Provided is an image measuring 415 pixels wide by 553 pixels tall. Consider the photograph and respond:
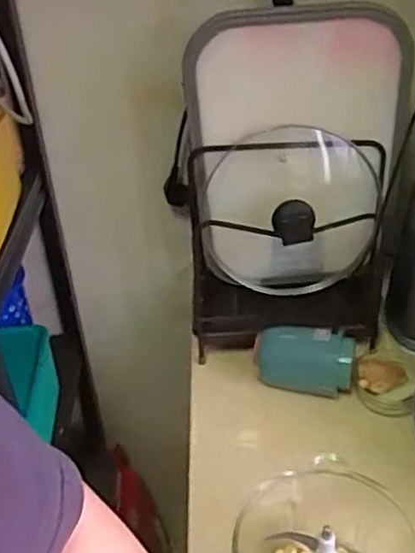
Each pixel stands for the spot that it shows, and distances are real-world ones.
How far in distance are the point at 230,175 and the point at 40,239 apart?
0.399 meters

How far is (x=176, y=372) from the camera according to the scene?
1.140m

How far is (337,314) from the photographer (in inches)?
36.53

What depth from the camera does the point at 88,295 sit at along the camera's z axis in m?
1.140

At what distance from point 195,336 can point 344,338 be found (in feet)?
0.702

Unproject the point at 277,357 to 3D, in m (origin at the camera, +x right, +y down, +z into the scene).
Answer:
(0.096, 0.111, 0.885)

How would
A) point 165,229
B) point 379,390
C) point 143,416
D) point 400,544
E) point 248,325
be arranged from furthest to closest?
point 143,416
point 165,229
point 248,325
point 379,390
point 400,544

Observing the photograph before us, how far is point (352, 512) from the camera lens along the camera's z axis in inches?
29.07

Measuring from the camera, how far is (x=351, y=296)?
941mm

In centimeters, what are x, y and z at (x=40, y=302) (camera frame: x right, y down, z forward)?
(-28.6, 4.5, 115.2)

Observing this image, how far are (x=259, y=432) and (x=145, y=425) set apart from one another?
365mm

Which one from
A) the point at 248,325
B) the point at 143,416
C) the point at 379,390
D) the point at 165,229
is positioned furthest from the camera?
the point at 143,416

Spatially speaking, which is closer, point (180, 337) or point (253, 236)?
point (253, 236)

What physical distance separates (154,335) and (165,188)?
0.265 m

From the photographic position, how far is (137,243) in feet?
3.529

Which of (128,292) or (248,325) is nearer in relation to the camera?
(248,325)

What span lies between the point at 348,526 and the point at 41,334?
1.696ft

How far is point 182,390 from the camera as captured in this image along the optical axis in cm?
114.6

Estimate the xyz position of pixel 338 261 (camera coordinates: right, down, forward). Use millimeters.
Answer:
(184, -21, 902)

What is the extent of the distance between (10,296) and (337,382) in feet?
1.676

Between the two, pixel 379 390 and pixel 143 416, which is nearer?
pixel 379 390

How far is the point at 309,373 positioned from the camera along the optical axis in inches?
34.38

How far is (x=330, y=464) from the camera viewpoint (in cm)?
66.9
